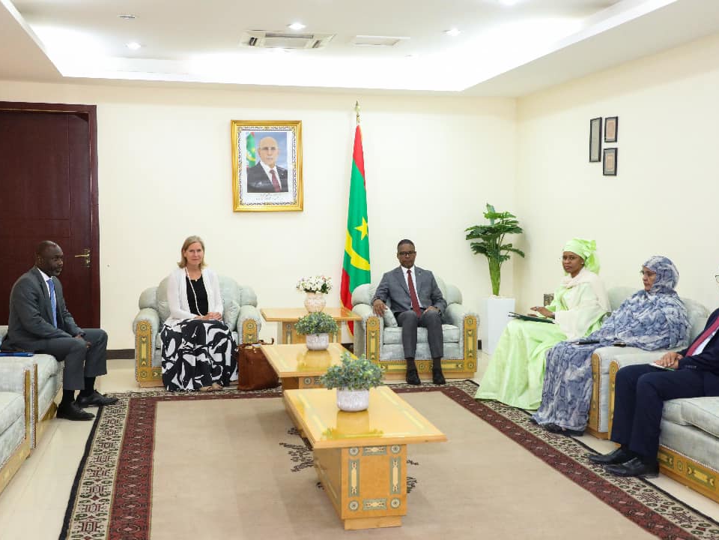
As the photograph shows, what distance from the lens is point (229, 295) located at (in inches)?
301

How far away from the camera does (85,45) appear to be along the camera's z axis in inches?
292

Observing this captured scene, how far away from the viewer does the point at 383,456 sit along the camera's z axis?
12.9 feet

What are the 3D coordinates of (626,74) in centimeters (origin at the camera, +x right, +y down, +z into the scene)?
(236, -172, 706)

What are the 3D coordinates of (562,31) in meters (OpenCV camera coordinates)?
(1.76, -2.07, 6.93)

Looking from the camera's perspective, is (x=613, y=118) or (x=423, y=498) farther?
(x=613, y=118)

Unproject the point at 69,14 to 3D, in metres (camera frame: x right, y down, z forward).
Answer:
(-2.26, -1.99, 6.26)

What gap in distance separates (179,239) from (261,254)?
35.3 inches

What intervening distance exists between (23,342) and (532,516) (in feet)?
12.8

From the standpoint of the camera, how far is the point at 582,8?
619 cm

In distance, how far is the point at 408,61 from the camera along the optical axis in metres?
8.34

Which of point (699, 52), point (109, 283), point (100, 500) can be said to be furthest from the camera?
point (109, 283)

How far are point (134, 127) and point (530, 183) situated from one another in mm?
4349

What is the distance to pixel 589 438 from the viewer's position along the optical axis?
219 inches

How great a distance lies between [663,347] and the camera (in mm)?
5457

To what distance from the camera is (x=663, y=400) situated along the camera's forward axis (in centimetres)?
468

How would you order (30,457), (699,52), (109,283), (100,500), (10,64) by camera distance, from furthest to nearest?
(109,283) > (10,64) > (699,52) > (30,457) > (100,500)

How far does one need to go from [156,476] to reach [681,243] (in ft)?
14.1

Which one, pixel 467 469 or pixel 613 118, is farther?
pixel 613 118

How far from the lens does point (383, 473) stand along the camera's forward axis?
3954mm

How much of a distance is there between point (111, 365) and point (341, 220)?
2902 millimetres

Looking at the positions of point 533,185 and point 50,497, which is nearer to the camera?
point 50,497

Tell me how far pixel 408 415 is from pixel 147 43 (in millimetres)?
4722
